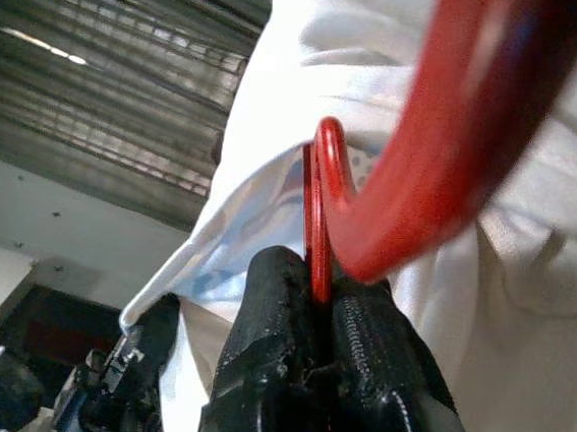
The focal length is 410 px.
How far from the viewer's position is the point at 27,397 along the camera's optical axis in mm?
235

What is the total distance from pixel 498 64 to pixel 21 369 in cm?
32.1

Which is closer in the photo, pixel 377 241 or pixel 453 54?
pixel 453 54

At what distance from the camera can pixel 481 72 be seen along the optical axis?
0.044 metres

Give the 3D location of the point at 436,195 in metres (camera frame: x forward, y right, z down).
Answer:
(0.054, 0.019, -0.003)

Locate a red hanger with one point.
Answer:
[314,219]

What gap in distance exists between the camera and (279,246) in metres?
0.084

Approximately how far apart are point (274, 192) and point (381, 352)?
2.83 inches

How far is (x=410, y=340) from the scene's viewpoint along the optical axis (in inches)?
2.57

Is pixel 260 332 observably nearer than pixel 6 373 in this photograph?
Yes

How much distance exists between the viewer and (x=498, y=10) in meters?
0.036

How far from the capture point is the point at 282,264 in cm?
7.7

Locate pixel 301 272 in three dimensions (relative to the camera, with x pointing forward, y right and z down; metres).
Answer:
(0.077, 0.002, 0.011)

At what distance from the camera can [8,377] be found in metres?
0.240

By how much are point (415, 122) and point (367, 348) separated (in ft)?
0.112

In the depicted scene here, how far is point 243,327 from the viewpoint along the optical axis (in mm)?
66

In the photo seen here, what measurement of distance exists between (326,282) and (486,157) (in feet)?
0.119

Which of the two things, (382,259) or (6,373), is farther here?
(6,373)
